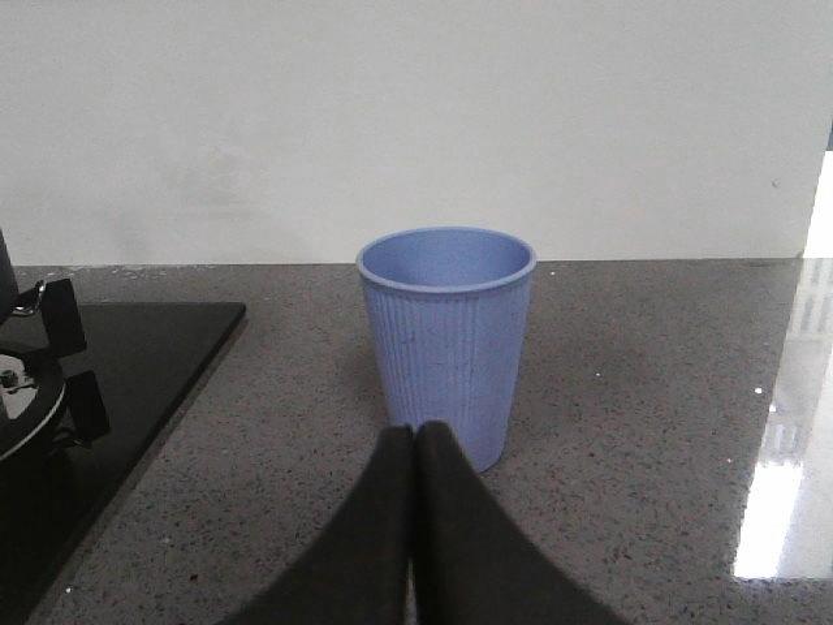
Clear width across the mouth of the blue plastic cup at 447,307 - 8 cm
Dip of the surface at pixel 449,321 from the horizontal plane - 84°
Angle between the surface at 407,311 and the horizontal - 84°
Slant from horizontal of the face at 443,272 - 75°
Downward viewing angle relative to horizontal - 26°
